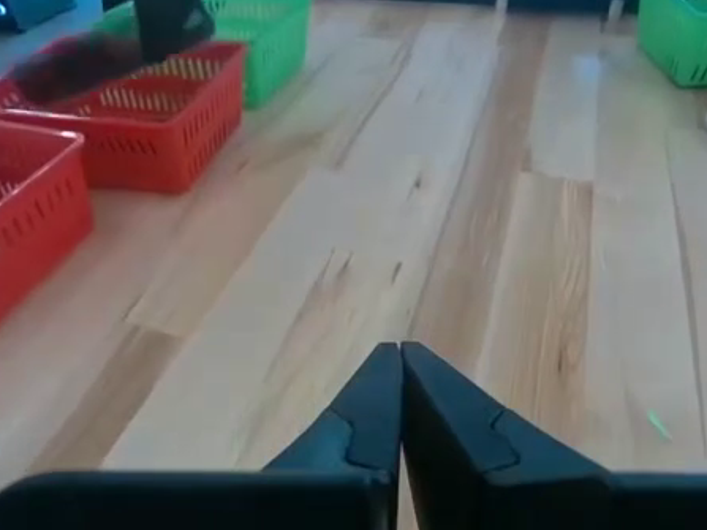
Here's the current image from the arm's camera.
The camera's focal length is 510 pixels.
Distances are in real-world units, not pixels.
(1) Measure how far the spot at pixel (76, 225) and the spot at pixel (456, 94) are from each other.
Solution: 28.3 centimeters
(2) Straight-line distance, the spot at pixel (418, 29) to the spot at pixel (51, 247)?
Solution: 38.9 centimeters
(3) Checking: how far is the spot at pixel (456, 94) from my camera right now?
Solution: 39.9 centimeters
